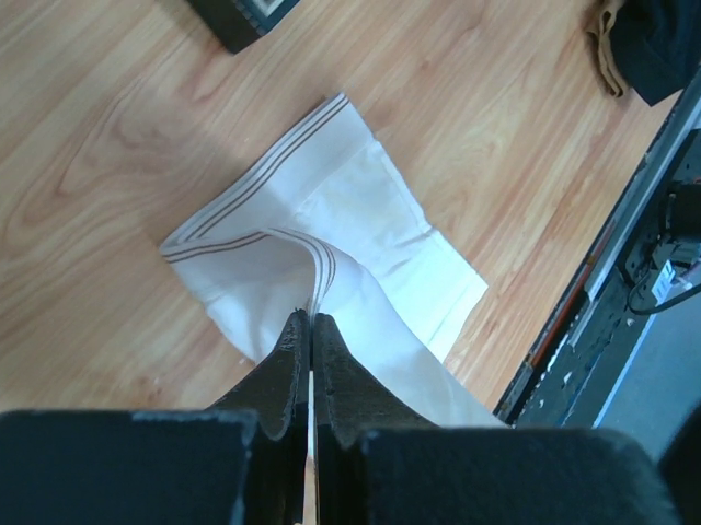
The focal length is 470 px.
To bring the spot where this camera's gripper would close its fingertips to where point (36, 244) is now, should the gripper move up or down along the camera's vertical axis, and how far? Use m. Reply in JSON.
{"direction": "up", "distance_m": 0.028}

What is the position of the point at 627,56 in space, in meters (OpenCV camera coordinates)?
(0.239, -0.179, 0.427)

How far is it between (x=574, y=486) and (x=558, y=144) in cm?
45.0

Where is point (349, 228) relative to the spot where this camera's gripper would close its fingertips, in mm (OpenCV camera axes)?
(11, -42, 168)

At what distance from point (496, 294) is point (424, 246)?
0.098 metres

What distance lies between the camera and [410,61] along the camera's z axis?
0.330 metres

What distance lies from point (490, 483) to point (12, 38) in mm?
263

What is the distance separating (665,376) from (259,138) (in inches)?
23.42

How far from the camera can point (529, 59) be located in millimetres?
396

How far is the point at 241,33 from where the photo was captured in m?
0.234

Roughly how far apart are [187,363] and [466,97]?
0.274 metres

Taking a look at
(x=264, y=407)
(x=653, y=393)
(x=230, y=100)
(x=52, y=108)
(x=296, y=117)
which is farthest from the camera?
(x=653, y=393)

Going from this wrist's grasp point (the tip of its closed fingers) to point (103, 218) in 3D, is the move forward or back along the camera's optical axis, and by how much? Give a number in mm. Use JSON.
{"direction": "forward", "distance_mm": 85}

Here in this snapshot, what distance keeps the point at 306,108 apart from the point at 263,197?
0.062 m

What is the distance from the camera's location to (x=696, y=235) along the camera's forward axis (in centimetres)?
52.2

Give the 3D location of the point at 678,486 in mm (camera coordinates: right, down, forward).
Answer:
(116, 79, 174)

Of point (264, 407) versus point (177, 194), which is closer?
point (264, 407)

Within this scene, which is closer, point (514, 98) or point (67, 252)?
point (67, 252)

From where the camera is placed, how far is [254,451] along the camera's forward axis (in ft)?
0.108

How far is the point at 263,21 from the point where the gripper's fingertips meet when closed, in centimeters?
15.3

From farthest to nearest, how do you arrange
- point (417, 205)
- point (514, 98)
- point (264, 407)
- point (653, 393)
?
point (653, 393)
point (514, 98)
point (417, 205)
point (264, 407)

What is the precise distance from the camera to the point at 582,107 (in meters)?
0.445

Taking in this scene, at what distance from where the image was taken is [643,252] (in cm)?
52.8

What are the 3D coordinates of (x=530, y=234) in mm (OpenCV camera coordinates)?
(157, -24, 427)

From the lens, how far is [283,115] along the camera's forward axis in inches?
11.10

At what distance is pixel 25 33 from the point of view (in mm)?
205

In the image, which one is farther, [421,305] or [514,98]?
[514,98]
